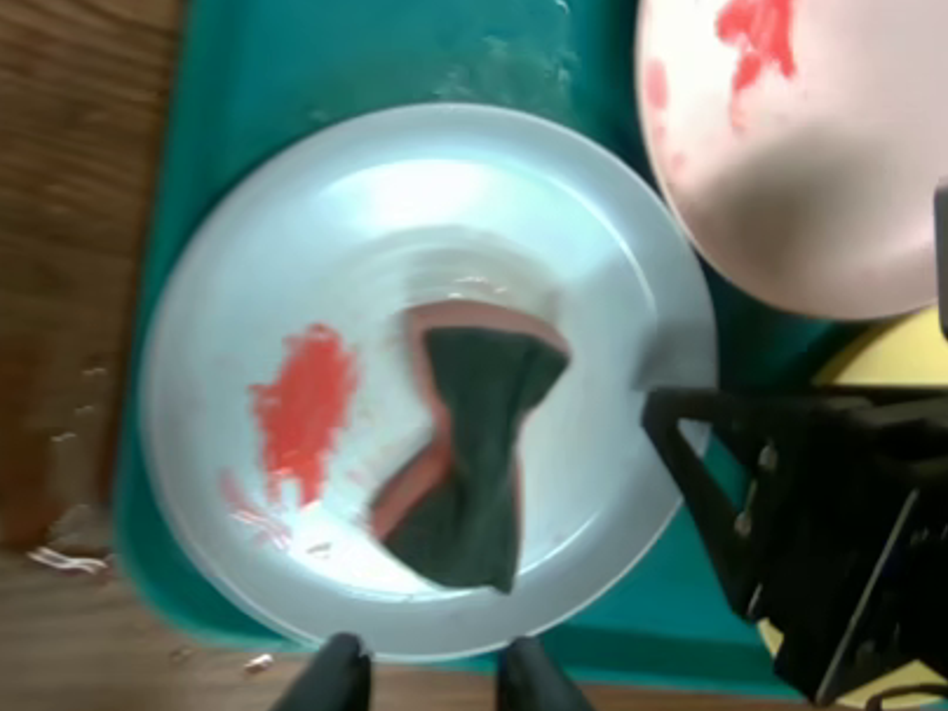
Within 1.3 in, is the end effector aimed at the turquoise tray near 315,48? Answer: Nope.
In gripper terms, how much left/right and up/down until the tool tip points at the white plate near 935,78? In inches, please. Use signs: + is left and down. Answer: [-6.7, -2.3]
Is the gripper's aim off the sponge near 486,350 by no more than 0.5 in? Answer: Nope.
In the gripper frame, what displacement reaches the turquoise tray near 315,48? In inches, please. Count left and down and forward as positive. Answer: [1.4, -2.6, 6.9]
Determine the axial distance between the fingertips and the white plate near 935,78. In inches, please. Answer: 8.2
